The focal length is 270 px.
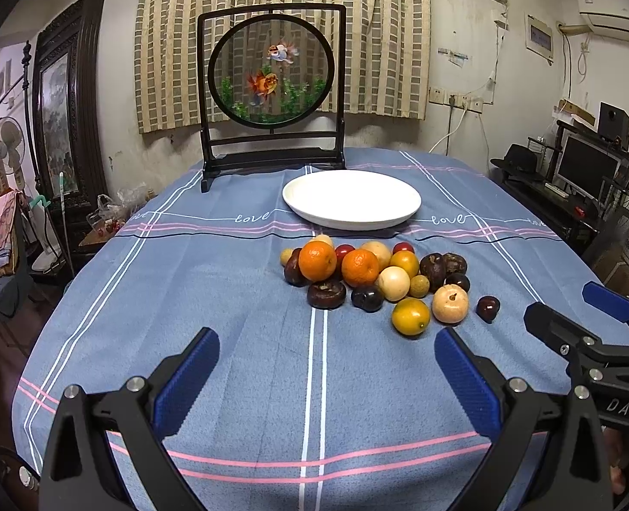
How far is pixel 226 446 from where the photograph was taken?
15.7cm

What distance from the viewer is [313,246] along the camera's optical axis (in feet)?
0.948

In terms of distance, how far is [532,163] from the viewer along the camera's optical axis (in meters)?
0.958

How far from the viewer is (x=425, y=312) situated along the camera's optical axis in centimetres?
23.9

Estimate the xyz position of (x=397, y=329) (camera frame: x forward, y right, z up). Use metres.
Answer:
(0.249, 0.083, -0.074)

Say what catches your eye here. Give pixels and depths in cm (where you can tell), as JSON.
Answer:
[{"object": "empty white plate", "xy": [351, 199], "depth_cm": 50.7}, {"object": "monitor", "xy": [588, 164]}, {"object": "framed round goldfish screen", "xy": [272, 92], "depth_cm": 54.2}, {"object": "blue cloth", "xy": [239, 324], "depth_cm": 26.3}]

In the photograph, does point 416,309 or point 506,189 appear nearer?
point 416,309

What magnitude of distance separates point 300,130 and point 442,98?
2.518 ft

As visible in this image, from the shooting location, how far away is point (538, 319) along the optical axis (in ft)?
0.331

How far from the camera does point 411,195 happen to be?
479 mm

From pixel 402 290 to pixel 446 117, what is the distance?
4.235ft

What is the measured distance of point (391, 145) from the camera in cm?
124.2

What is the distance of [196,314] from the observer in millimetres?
273

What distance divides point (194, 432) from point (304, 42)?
2.351 feet

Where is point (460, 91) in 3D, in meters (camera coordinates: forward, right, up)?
(1.044, 0.765, 0.870)

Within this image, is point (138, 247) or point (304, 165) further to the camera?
point (304, 165)

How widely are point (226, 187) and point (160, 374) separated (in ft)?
1.867

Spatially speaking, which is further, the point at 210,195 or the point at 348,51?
the point at 348,51
